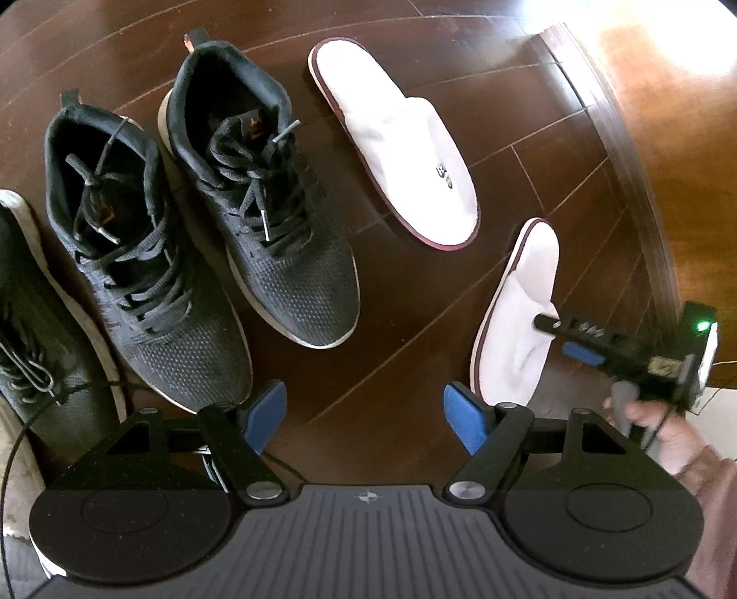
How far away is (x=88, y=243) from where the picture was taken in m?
0.155

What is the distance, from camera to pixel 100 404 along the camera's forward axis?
0.210 m

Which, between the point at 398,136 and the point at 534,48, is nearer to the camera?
the point at 398,136

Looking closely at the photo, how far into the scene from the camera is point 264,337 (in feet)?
0.953

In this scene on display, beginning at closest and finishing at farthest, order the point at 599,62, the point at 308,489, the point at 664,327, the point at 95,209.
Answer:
the point at 308,489 < the point at 95,209 < the point at 599,62 < the point at 664,327

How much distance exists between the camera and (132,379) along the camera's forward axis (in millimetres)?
238

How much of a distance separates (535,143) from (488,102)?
4.04 inches

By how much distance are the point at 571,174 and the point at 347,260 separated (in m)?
0.458

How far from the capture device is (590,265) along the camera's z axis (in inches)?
19.54

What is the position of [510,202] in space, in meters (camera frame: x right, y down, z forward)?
(0.185, -0.141, 0.411)

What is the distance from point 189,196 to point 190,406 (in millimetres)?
177

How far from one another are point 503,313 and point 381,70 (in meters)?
0.320

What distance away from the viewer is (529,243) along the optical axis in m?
0.415

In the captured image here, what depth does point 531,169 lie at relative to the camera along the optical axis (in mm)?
435

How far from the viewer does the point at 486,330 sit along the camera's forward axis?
382 mm

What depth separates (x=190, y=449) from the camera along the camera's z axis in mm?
82

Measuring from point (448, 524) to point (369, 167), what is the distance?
32.6cm

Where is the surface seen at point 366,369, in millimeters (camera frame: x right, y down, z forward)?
(-3, 58, 329)

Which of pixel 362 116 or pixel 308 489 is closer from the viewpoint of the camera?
pixel 308 489

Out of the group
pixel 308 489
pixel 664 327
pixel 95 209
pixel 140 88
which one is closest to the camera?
pixel 308 489

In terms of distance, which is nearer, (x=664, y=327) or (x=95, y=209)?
(x=95, y=209)

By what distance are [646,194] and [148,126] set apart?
0.886m

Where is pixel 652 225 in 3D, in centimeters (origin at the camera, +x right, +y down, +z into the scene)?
(65.1, -19.5, 57.8)
